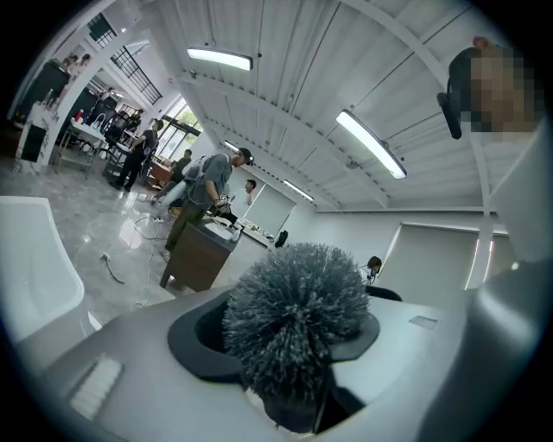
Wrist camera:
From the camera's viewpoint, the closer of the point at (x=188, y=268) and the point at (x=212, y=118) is the point at (x=188, y=268).
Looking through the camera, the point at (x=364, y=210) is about 3.08 m away.
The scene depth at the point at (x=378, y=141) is 1.12 m.
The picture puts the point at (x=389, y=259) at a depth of 2.04 m.
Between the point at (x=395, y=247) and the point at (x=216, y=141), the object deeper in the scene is the point at (x=216, y=141).
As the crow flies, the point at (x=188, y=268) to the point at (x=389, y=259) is 3.19 m.
